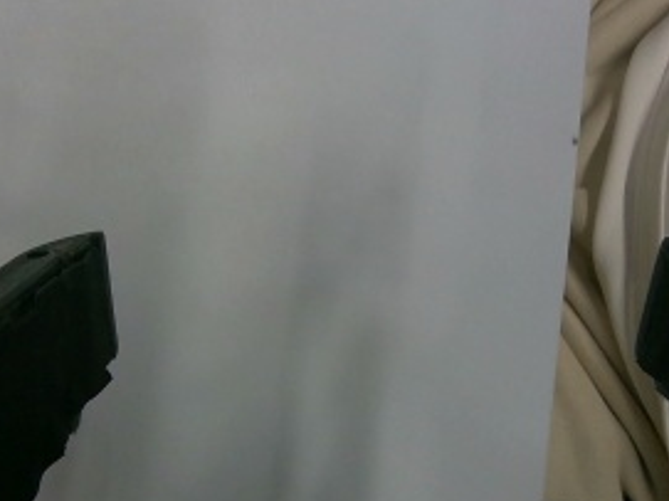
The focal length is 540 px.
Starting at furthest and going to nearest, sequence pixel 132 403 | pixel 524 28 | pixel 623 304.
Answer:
pixel 623 304, pixel 524 28, pixel 132 403

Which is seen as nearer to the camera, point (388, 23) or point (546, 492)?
point (388, 23)

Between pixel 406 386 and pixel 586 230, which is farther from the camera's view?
pixel 586 230

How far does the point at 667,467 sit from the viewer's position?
247 mm

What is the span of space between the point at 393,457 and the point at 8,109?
0.173 m

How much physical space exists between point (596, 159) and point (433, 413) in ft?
0.468

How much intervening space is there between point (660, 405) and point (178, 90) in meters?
0.237

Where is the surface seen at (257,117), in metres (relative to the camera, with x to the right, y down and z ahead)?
(-0.026, -0.046, 0.181)

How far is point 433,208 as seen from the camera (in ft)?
0.616

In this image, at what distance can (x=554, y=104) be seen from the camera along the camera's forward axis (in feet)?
0.636

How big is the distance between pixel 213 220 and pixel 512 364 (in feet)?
0.376

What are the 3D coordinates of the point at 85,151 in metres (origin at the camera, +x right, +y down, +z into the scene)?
(-0.082, -0.033, 0.174)

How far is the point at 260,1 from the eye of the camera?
0.599 feet

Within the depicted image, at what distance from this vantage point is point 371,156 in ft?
0.609

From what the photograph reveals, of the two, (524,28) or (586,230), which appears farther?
(586,230)

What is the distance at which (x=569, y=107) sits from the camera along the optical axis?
0.195 metres

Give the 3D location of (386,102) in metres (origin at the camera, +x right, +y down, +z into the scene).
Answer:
(0.018, -0.052, 0.187)

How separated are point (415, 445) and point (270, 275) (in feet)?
0.251

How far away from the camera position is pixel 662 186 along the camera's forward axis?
0.224m

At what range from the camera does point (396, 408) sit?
0.184m

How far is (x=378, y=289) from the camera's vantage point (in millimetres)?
185

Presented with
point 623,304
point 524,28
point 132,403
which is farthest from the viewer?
point 623,304

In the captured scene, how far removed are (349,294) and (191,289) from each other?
0.173 feet
